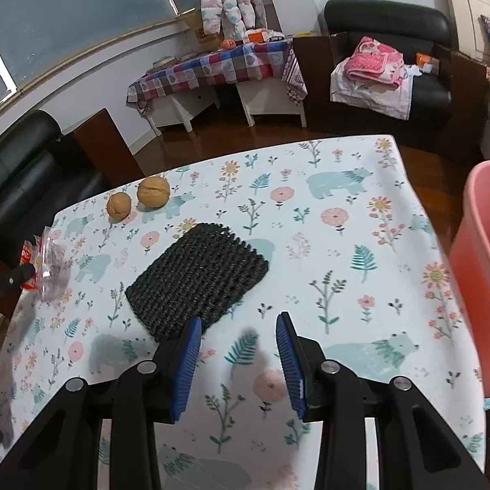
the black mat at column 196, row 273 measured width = 9.7 centimetres
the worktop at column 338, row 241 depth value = 18.3 centimetres
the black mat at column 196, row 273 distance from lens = 18.2 centimetres
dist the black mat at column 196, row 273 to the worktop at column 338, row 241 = 11.1 centimetres
